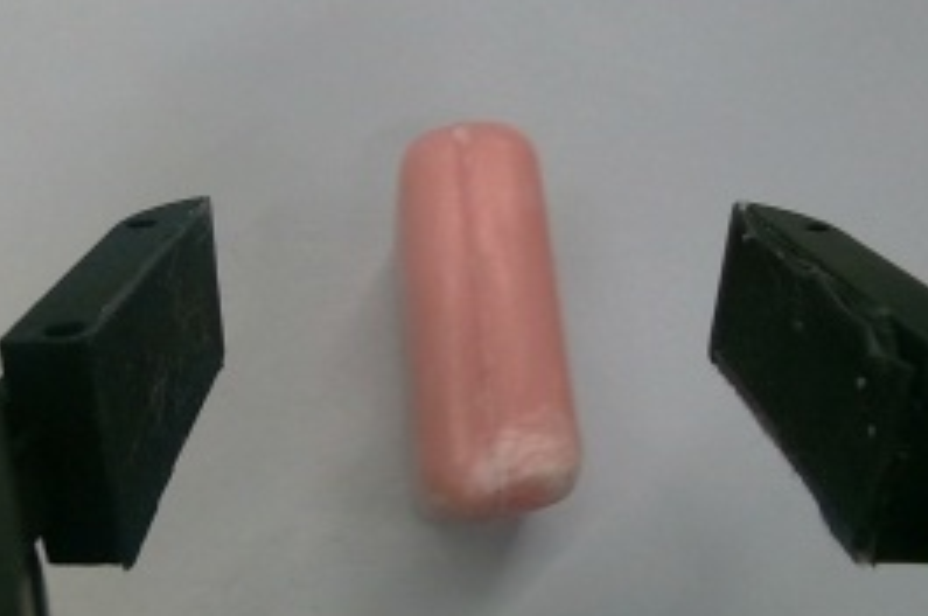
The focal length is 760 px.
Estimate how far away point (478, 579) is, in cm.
17.3
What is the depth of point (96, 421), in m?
0.074
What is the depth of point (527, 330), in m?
0.140
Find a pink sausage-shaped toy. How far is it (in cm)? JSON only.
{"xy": [485, 330], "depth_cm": 13.9}
